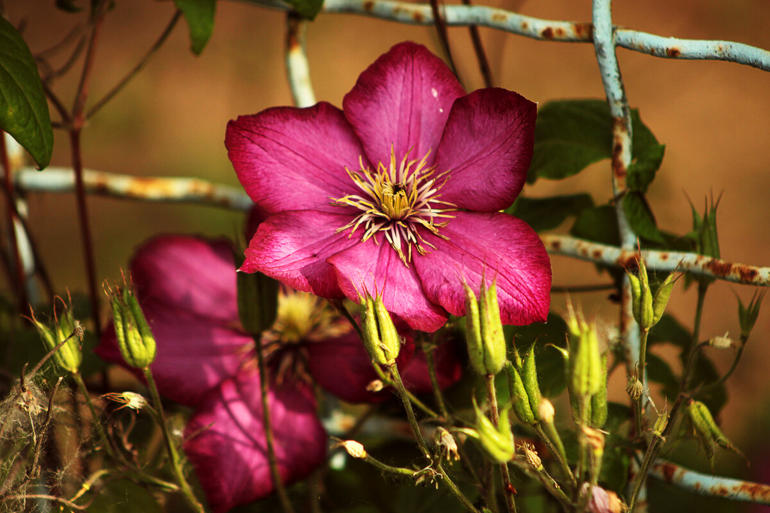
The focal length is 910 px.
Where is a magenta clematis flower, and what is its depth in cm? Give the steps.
Pixel: (396, 192)
Edges: (230, 155), (539, 238)
Span in the image = √((539 − 230)² + (238 − 155)²) = 320 px
True span ≈ 12.3 cm
Depth = focal length × true span ÷ span in the image = 910 × 12.3 ÷ 320 = 35.0 cm
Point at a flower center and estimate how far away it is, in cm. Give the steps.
Pixel: (397, 204)
Edges: (334, 199), (453, 216)
Span in the image = √((453 − 334)² + (216 − 199)²) = 120 px
True span ≈ 4.7 cm
Depth = focal length × true span ÷ span in the image = 910 × 4.7 ÷ 120 = 35.6 cm
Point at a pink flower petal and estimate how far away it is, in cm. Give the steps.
Pixel: (186, 352)
Edges: (100, 343), (246, 358)
Span in the image = √((246 − 100)² + (358 − 343)²) = 147 px
True span ≈ 6.7 cm
Depth = focal length × true span ÷ span in the image = 910 × 6.7 ÷ 147 = 41.5 cm
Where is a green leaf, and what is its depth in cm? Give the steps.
Pixel: (586, 142)
Edges: (536, 135), (662, 149)
Span in the image = √((662 − 536)² + (149 − 135)²) = 127 px
True span ≈ 5.8 cm
Depth = focal length × true span ÷ span in the image = 910 × 5.8 ÷ 127 = 41.6 cm
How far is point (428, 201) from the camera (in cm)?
35.5
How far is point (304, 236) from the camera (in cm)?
34.1
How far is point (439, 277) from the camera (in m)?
0.335
